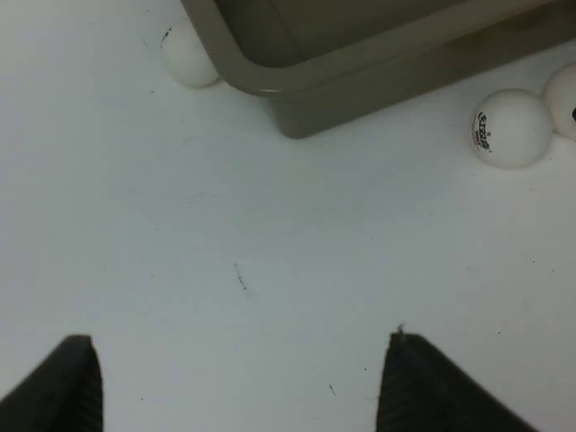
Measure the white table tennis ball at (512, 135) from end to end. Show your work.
Actual size ≈ 4.0 cm
Opposite edges: (512, 89), (512, 167)
Size in pixels = 167 - 89 = 78 px
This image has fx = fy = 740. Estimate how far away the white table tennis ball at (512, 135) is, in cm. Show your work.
Distance from the camera = focal length · actual size / size in pixels = 740 · 4.0 / 78 = 37.9 cm
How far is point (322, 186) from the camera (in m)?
0.41
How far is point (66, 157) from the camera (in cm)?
43.7
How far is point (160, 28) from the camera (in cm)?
48.3
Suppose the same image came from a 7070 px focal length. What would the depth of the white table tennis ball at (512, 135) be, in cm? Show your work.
Distance from the camera = focal length · actual size / size in pixels = 7070 · 4.0 / 78 = 362.6 cm
